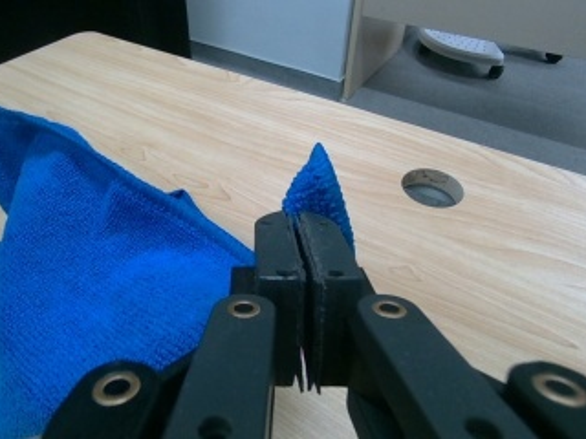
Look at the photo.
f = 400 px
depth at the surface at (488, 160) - 374 mm
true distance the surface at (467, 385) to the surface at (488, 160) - 363 mm
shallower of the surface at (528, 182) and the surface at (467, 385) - The surface at (467, 385)
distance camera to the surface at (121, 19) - 1519 mm
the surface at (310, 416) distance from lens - 210 mm
